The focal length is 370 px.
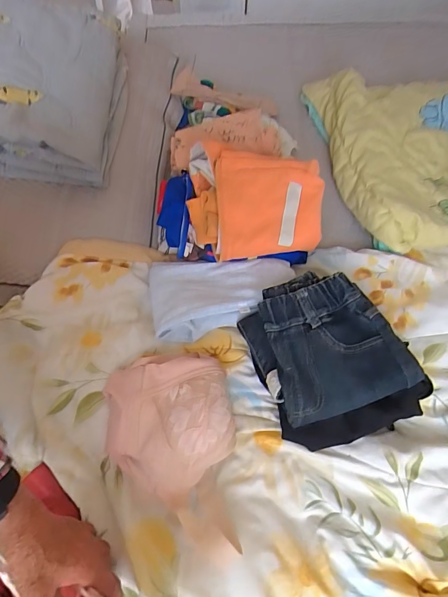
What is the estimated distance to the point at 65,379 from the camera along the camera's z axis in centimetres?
48.3

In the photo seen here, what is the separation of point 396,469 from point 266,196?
41.5 cm

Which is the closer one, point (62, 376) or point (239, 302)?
point (62, 376)

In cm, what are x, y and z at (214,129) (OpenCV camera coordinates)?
(-1.9, -31.8, 69.2)

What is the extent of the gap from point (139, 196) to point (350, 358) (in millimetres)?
458

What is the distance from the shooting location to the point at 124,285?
1.840ft

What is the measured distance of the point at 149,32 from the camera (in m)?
1.010

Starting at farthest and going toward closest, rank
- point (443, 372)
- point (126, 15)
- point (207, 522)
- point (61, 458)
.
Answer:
point (126, 15) > point (443, 372) > point (61, 458) > point (207, 522)

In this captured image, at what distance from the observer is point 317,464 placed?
470mm

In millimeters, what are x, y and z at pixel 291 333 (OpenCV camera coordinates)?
(86, 44, 466)

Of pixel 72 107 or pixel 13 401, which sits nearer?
pixel 13 401

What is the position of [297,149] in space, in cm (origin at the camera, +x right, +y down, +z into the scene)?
(15.6, -31.8, 78.2)

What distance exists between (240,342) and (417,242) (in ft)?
1.156

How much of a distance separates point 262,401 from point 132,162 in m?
0.452

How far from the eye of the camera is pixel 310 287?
0.486 m

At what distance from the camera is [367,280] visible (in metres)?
0.592

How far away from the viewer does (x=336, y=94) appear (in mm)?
788

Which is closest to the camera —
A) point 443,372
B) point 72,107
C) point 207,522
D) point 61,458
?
point 207,522

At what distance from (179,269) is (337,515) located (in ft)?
1.297

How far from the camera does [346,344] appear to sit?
1.515 ft

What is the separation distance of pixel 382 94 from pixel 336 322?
1.899ft

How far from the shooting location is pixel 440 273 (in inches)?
23.13

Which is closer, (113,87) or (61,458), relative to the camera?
(61,458)
